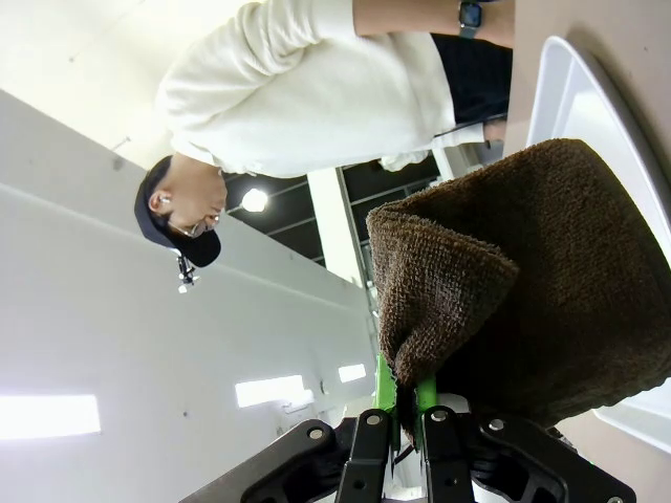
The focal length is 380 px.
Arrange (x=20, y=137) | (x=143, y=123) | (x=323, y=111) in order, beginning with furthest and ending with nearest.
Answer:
1. (x=143, y=123)
2. (x=20, y=137)
3. (x=323, y=111)

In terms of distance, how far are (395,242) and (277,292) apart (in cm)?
365.8

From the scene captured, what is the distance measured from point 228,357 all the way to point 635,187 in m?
2.72

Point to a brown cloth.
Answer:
(524,283)

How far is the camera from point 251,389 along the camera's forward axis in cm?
277.0

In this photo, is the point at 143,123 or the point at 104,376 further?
the point at 143,123

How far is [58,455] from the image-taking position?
1186mm

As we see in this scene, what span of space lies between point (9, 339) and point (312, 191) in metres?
6.19

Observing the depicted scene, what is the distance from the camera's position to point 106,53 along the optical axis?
2.44 meters

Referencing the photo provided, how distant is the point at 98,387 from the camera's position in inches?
60.75

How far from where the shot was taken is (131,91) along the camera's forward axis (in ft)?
9.68

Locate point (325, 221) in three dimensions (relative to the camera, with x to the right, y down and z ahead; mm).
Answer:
(-84, -745, 6853)

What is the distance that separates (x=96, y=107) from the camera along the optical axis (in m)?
2.94

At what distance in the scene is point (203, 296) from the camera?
8.561 feet

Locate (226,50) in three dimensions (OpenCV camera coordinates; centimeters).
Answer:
(-16.6, -34.1, 53.6)

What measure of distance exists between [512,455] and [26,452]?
1.75m

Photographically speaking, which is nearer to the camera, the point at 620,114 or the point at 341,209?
the point at 620,114

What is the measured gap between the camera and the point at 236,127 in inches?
25.63
